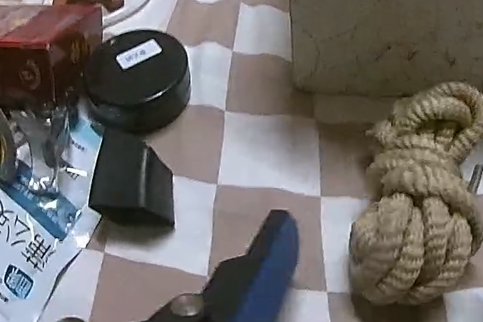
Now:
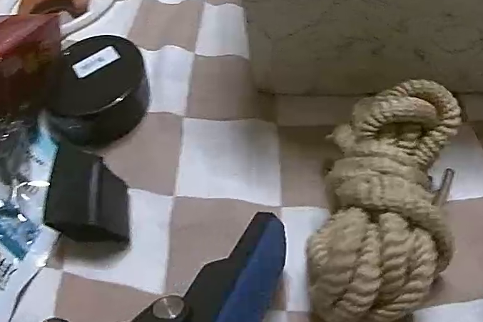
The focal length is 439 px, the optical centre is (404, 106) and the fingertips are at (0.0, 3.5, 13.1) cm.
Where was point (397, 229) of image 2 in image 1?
[440, 213]
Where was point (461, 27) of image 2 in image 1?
out of view
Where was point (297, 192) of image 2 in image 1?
[335, 184]
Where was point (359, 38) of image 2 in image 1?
[396, 42]
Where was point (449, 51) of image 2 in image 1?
[476, 57]
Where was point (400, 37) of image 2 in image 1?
[433, 43]
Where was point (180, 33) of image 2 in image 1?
[217, 30]
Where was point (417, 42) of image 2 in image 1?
[447, 48]
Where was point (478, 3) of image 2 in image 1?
out of view
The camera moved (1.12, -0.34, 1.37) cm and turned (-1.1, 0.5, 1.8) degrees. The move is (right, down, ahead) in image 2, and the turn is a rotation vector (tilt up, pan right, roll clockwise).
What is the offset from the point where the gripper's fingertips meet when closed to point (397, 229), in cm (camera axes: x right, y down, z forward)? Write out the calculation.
In image 1: (440, 213)
Lens distortion: small
Without the rotation = (440, 213) rotated by (1.1, -0.5, -1.8) degrees = (439, 203)
Disparity in x = 439 − 397 = 42 px
Pixels from centre = 439 − 404 = 35 px
Depth = (focal length × move right − pixels from centre × move ahead) / disparity = (439 × 1.12 − 35 × 1.37) / 42 = (491.68 − 47.95) / 42 = 443.73 / 42 = 10.6 cm
Right of the camera = (x − centre x) × depth / focal length = (397 − 404) × 10.6 / 439 = -0.2 cm
Down from the camera = (y − centre y) × depth / focal length = (229 − 106) × 10.6 / 439 = 3.0 cm
From the fingertips = (right, down, depth) − fingertips = (-0.2, 3.0, 10.6) − (0.0, 3.5, 13.1) = (-0.2, -0.5, -2.5) cm
Between the fingers? maybe
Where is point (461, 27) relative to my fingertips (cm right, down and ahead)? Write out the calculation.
In image 1: out of view, so can't triangulate
Estimated depth ≈ 16.4 cm
Right of the camera = (x − centre x) × depth / focal length = (461 − 404) × 16.4 / 439 = 2.1 cm
Down from the camera = (y − centre y) × depth / focal length = (27 − 106) × 16.4 / 439 = -3.0 cm
From the fingertips = (right, down, depth) − fingertips = (2.1, -3.0, 16.4) − (0.0, 3.5, 13.1) = (2.1, -6.5, 3.3) cm
Between the fingers? no
